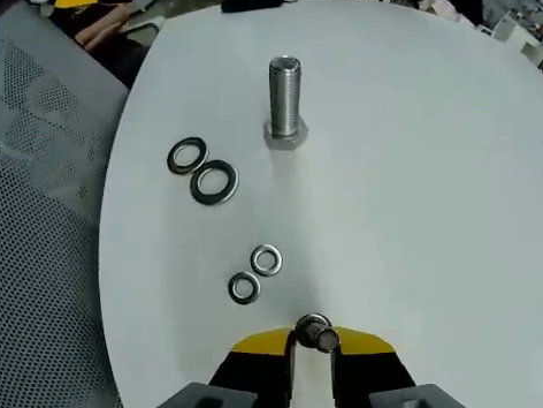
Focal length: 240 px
Between the small washer at pixel column 245, row 288 and the white table at pixel column 437, row 178, the distance is 17 cm.
Looking through the camera, the small washer at pixel column 245, row 288 is about 14 cm away.
The distance from the spot at column 326, row 238 to the threaded steel stud at pixel column 284, row 97 is 9 cm.
Measured from the camera, the farther of the threaded steel stud at pixel column 284, row 97 and the white table at pixel column 437, row 178 is the white table.
Subtracting the depth of the spot at column 402, row 156 from that of the spot at column 241, row 83 gives 5 cm.
From the lens, the spot at column 326, row 238 is about 15 cm away.
The spot at column 423, row 205 sits 16 cm from the camera.
